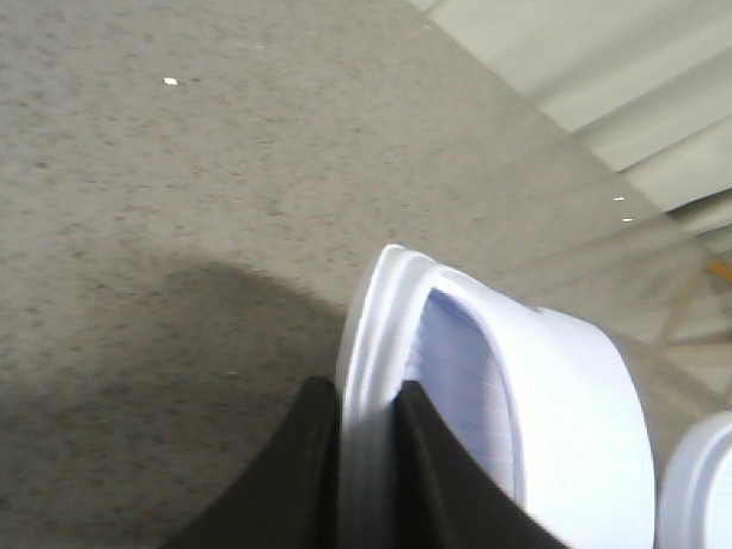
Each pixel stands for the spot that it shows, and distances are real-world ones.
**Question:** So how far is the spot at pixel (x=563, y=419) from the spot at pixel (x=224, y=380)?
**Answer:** 13.3 cm

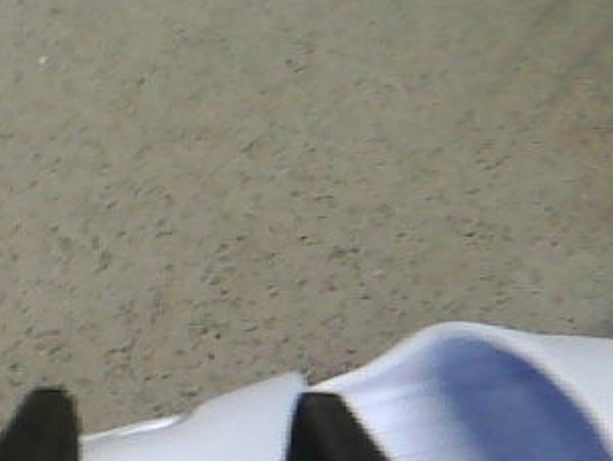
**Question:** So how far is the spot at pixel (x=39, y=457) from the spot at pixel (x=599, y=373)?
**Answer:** 24.3 cm

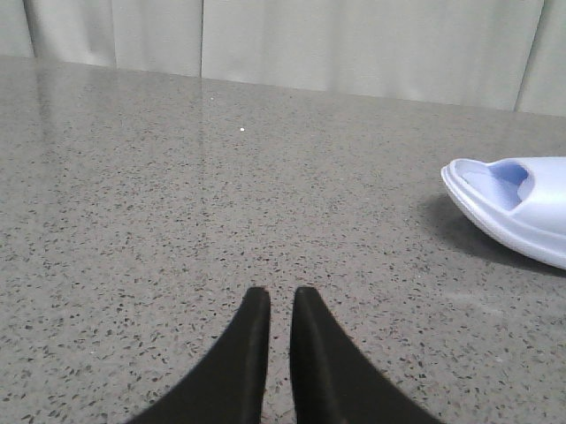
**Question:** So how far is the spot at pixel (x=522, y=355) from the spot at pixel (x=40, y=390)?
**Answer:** 21.1 cm

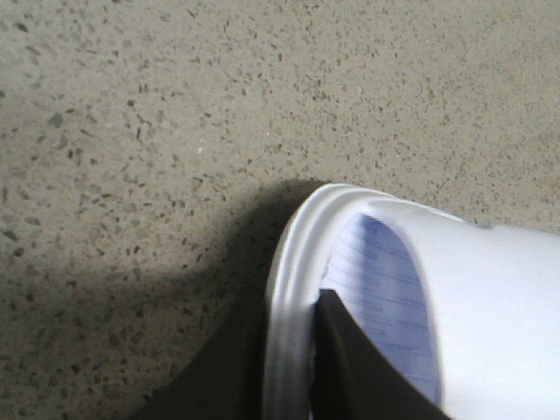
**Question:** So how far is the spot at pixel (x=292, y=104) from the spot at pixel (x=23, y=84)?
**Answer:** 8.9 cm

